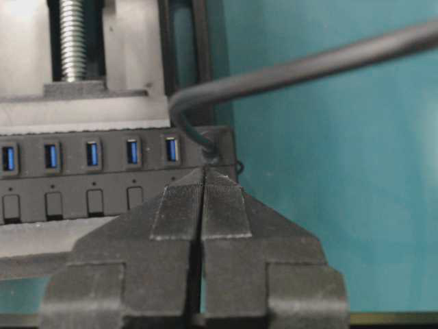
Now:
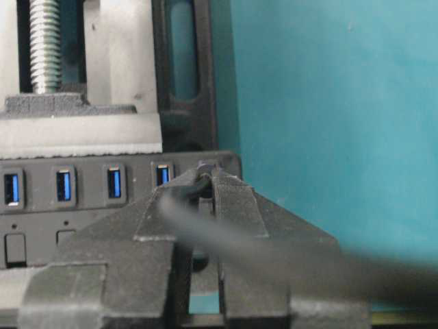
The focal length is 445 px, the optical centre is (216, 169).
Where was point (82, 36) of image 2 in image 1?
[101, 37]
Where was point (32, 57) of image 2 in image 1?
[63, 53]
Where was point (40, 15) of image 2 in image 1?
[69, 19]
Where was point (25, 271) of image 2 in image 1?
[62, 222]
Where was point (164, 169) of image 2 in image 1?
[172, 140]
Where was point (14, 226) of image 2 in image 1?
[52, 186]
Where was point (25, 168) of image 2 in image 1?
[61, 140]
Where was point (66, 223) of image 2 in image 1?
[93, 183]
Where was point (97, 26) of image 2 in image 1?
[114, 28]
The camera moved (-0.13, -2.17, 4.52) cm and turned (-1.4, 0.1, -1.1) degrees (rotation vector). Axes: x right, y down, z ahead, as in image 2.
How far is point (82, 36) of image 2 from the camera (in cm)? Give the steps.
Match in image 1: (101, 37)
Lens distortion: small
Corrected for the turn = (101, 37) rotated by (1.4, -0.1, 1.1) degrees = (102, 23)
Shift in x = 102 − 82 = 20 px
Pixels from centre = 102 − 216 = -114 px
Depth = (focal length × move right − pixels from centre × move ahead) ÷ shift = (445 × (-0.13) − (-114) × 4.52) ÷ 20 = (-57.85 − (-515.28)) ÷ 20 = 457.43 ÷ 20 = 22.9 cm
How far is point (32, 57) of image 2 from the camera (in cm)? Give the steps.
Match in image 1: (63, 53)
Lens distortion: small
Corrected for the turn = (63, 53) rotated by (1.4, -0.1, 1.1) degrees = (63, 38)
Shift in x = 63 − 32 = 31 px
Pixels from centre = 63 − 216 = -153 px
Depth = (focal length × move right − pixels from centre × move ahead) ÷ shift = (445 × (-0.13) − (-153) × 4.52) ÷ 31 = (-57.85 − (-691.56)) ÷ 31 = 633.71 ÷ 31 = 20.4 cm
